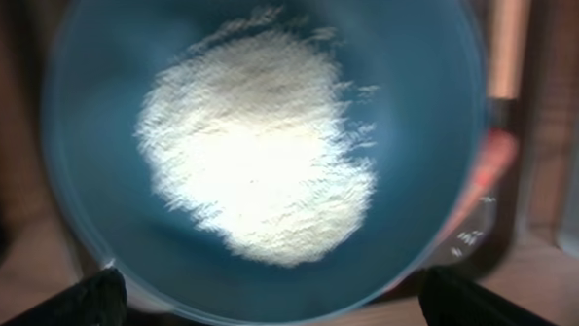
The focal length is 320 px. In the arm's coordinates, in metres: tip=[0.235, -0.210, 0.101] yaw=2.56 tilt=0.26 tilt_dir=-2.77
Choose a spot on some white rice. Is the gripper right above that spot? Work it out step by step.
White rice: at (246, 143)
Going straight down, the gripper lands at: (242, 187)
Gap right in the image: about 0.002 m
Gap up in the image: about 0.028 m
Image right, in the arm's axes = (cos(yaw), sin(yaw)) = (cos(2.56), sin(2.56)) = (-0.836, 0.549)
Image up, in the arm's axes = (-sin(yaw), cos(yaw)) = (-0.549, -0.836)
Move = gap right * image right + gap up * image up = 0.002 * (-0.836, 0.549) + 0.028 * (-0.549, -0.836) = (-0.017, -0.022) m
New position = tip + move = (0.235, -0.210) + (-0.017, -0.022) = (0.218, -0.232) m
Length of the move = sqrt((-0.017)^2 + (-0.022)^2) = 0.028 m
Lined up (within 0.02 m)? 0.028 >= 0.02, so no
